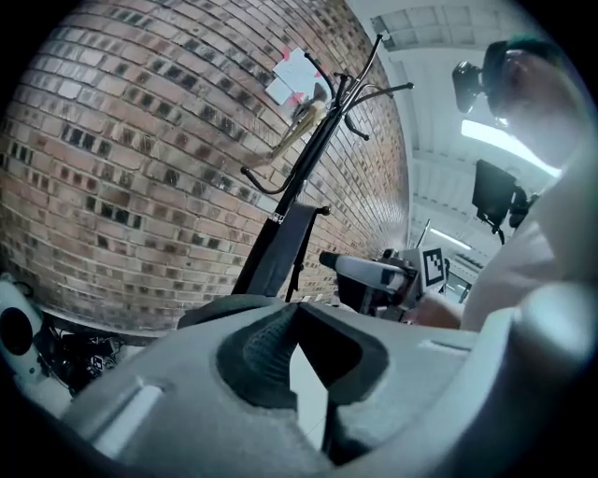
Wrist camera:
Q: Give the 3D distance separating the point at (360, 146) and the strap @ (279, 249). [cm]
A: 99 cm.
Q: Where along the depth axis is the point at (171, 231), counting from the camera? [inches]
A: 16 in.
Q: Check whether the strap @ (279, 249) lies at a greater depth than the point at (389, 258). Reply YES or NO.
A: YES.
